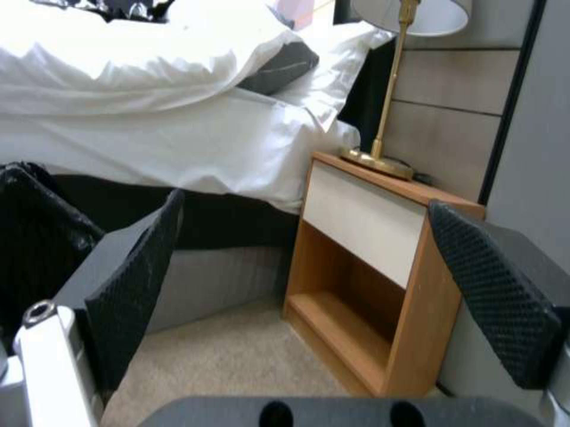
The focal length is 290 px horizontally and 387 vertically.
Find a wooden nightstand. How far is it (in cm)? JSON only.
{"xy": [373, 298], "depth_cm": 97.9}
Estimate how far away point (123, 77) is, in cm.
53.2
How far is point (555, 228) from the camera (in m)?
0.637
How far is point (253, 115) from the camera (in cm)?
74.1
